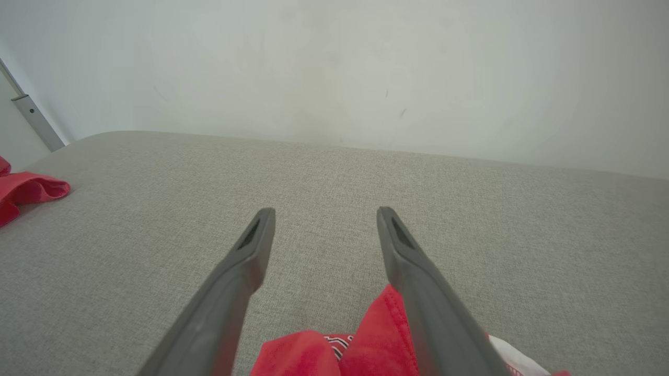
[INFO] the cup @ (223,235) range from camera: Not in view
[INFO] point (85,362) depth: 155 mm
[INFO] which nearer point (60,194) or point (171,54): Point (60,194)
